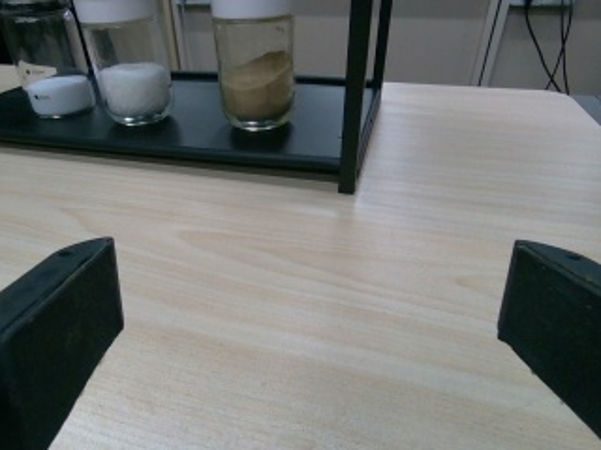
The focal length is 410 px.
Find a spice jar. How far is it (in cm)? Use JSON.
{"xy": [252, 23], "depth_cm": 27.3}
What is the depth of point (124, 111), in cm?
33.4
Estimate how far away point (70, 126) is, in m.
0.354
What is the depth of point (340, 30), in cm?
148.9
